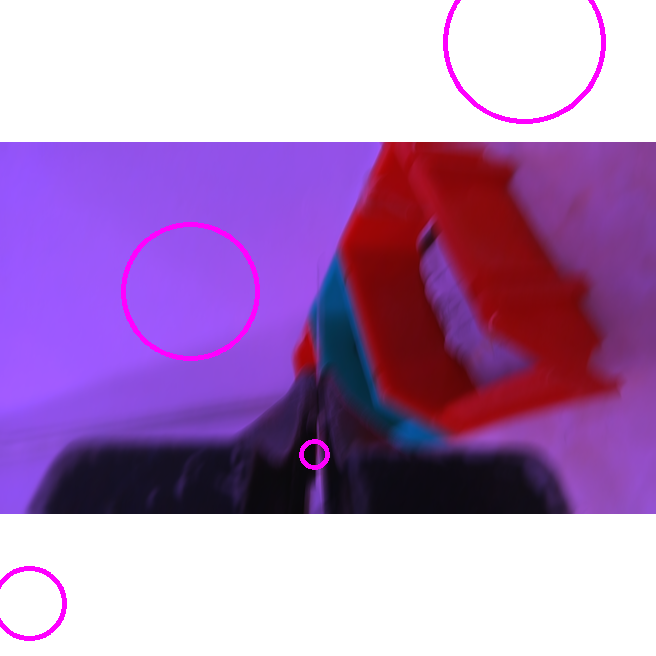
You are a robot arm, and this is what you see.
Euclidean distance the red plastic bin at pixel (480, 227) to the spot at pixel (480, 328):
3.2 in
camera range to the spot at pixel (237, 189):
14.5 in
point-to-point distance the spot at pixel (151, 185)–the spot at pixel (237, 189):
3.4 in
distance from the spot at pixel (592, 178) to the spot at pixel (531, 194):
1.4 in
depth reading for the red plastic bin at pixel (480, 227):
7.1 in
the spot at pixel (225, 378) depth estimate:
27.6 in
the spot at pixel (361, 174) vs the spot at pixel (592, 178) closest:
The spot at pixel (592, 178)
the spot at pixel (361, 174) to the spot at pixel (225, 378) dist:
19.4 in
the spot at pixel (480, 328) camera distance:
9.3 in
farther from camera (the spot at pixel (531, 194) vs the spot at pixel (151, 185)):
The spot at pixel (151, 185)
